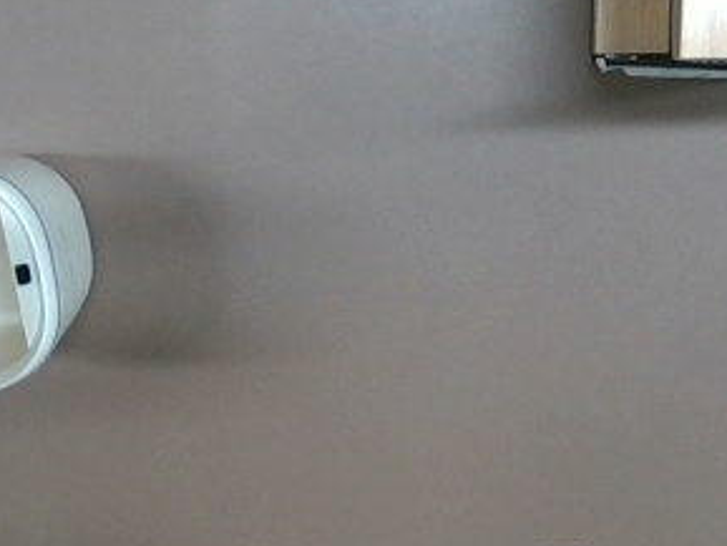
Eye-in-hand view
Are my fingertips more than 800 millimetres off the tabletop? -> no
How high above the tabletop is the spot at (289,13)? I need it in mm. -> 0 millimetres
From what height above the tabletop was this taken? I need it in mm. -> 667 millimetres
